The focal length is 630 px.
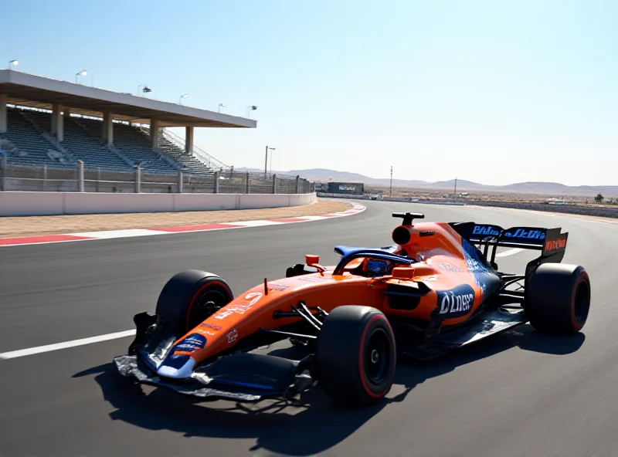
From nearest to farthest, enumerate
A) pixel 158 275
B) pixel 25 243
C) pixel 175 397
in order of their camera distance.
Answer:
pixel 175 397 → pixel 158 275 → pixel 25 243

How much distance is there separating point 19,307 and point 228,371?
4.05 m

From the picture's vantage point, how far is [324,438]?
12.4 ft

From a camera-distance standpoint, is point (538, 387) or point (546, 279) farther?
point (546, 279)

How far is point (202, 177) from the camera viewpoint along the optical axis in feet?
85.7

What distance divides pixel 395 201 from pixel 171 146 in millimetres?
24288

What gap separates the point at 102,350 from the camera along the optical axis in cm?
555

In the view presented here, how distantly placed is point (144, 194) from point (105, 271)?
1282cm

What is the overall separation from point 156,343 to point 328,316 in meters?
1.31

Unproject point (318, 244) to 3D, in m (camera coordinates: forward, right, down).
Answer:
(15.12, 0.23, 0.38)

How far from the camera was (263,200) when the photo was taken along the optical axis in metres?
29.1

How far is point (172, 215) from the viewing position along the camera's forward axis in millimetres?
21859

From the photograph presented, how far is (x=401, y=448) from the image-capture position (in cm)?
372

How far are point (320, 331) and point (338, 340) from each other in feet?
0.55

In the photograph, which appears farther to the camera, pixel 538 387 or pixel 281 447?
pixel 538 387

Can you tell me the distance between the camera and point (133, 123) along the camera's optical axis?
46531mm

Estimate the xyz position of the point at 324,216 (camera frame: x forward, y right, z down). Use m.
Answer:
(26.70, 0.63, -0.50)

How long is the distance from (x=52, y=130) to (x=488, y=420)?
3284cm

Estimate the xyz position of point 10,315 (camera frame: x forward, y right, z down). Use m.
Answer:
(6.67, -3.14, 0.91)

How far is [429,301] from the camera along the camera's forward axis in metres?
5.50

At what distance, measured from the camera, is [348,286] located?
526 centimetres

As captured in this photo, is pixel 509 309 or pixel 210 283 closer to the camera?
pixel 210 283

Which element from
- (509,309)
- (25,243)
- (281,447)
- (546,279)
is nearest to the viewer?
(281,447)
